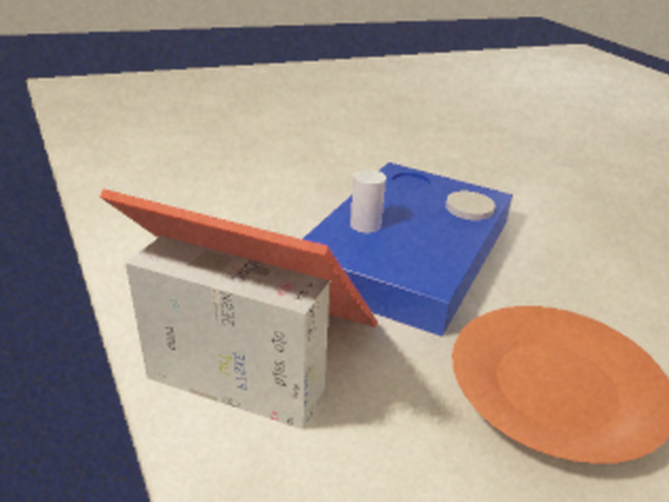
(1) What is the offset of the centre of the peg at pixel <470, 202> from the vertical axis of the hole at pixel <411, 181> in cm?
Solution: 7
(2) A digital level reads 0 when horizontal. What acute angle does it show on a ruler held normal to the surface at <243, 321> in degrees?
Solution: 0
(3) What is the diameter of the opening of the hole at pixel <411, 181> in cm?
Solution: 4
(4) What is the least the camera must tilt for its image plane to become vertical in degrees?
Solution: 32
